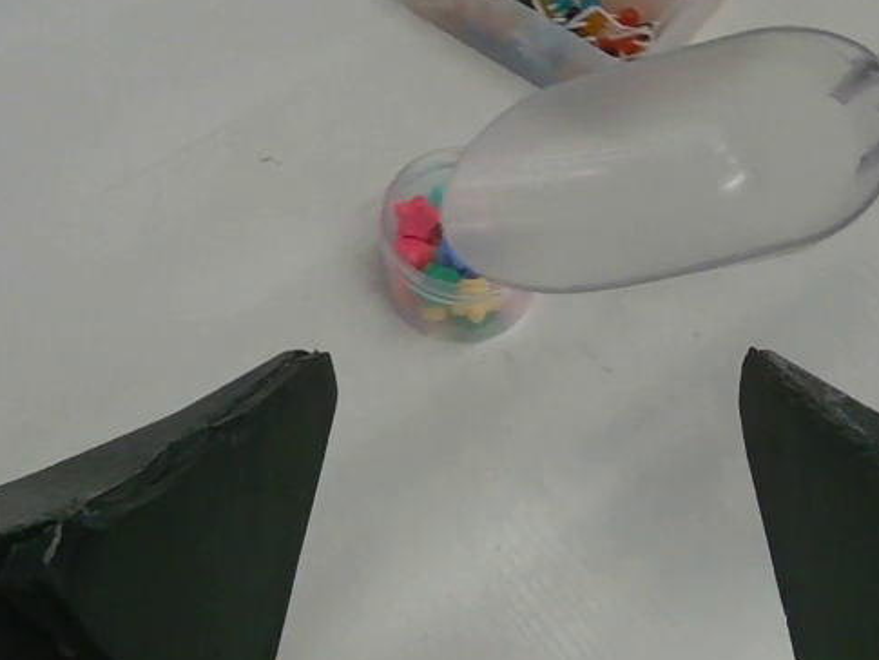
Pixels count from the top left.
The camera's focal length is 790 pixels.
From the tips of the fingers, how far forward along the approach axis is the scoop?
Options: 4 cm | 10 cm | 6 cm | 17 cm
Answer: 6 cm
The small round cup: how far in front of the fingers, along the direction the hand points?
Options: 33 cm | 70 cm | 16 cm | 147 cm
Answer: 16 cm
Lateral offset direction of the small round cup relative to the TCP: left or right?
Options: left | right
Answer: left
